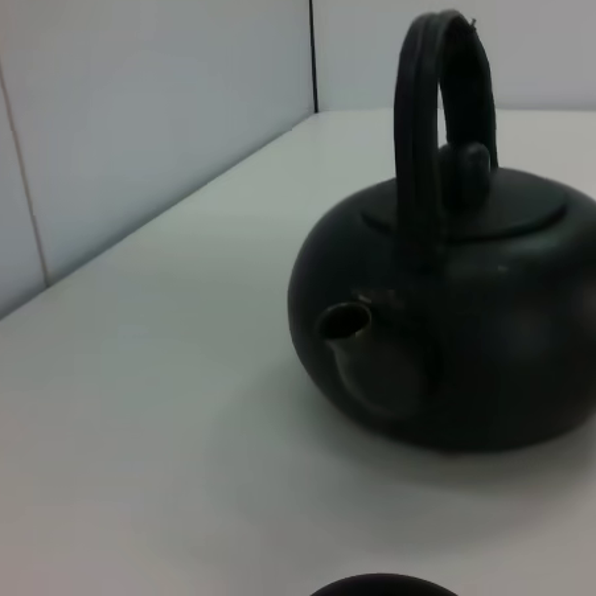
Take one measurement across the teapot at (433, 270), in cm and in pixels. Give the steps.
Actual size: about 11.7 cm
Opposite edges: (304, 366), (553, 181)
Size in pixels = sqrt((553 - 304)^2 + (366 - 181)^2) = 310 px
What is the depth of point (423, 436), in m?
0.300
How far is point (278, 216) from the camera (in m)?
0.564
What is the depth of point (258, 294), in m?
0.457
